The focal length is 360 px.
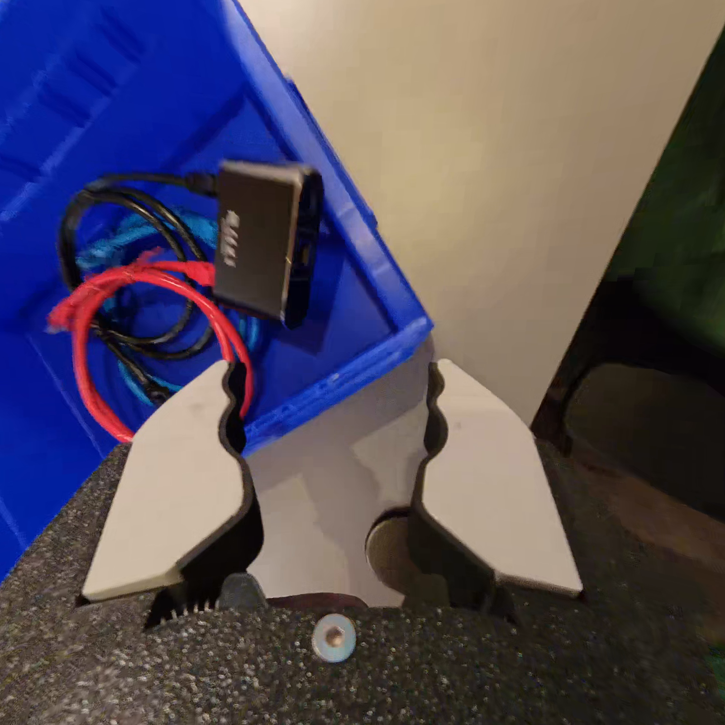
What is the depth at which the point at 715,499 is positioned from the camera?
29.5cm

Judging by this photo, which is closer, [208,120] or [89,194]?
[89,194]

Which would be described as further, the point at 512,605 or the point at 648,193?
the point at 648,193

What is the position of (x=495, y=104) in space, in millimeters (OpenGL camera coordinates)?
(71, 140, -219)

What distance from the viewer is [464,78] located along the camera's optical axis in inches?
8.67

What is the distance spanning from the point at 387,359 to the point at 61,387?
0.280 m

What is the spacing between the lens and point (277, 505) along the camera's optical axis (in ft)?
0.867

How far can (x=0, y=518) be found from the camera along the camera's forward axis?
0.661 ft

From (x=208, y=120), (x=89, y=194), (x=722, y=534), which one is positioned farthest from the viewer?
(x=722, y=534)

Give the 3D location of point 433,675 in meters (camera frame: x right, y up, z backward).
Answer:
(0.009, -0.040, -0.044)

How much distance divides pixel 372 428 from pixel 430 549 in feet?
0.584

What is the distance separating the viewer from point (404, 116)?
22.7cm

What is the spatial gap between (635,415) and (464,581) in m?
0.308

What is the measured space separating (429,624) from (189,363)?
25.4 cm

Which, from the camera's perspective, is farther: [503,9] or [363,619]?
[503,9]

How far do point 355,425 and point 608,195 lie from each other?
0.193 metres

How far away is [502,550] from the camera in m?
0.064

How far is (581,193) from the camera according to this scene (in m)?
0.216

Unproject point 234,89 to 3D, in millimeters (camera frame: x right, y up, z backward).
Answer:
(-80, 165, -233)

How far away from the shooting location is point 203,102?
0.749 ft

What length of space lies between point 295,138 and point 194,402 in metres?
0.142

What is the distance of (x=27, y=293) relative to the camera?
0.266 m

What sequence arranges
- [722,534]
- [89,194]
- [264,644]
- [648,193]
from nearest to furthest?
[264,644] → [89,194] → [648,193] → [722,534]
